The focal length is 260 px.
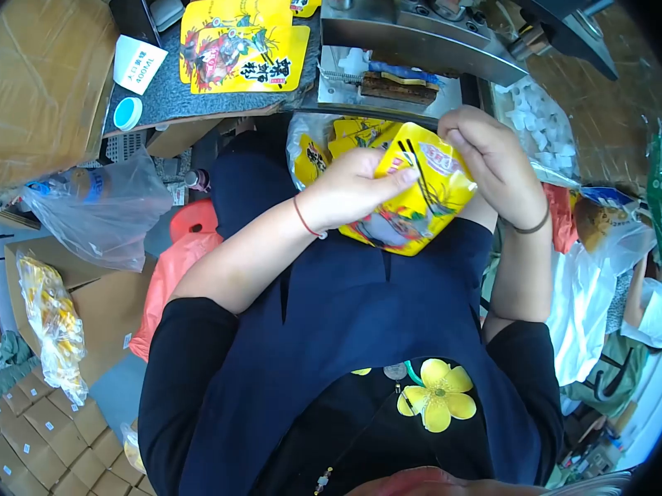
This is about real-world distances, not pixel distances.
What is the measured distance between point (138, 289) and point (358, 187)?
3.816 feet

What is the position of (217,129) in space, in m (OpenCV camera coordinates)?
(-0.434, -0.466, 0.853)

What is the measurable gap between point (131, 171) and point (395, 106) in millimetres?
690

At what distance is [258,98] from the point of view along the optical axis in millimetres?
308

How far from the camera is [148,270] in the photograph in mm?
1019

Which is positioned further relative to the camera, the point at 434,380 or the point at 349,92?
the point at 349,92

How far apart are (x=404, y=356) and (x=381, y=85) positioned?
32.3 cm

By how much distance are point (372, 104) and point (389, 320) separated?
28.1 centimetres

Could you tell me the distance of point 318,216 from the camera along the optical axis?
257mm

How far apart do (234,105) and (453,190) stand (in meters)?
0.311

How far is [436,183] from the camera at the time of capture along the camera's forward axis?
25.3 centimetres

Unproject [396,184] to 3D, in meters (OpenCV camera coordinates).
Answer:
(0.068, -0.064, 0.251)

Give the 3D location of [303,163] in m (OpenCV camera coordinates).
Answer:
(-0.047, -0.150, 0.437)

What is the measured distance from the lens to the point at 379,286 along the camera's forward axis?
0.311m

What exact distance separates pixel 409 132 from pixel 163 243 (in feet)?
4.169

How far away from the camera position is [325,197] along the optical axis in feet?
0.817

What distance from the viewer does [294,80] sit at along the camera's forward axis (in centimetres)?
29.2

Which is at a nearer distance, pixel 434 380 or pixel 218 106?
pixel 434 380

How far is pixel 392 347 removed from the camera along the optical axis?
239 mm

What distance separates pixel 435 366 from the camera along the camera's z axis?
225 millimetres
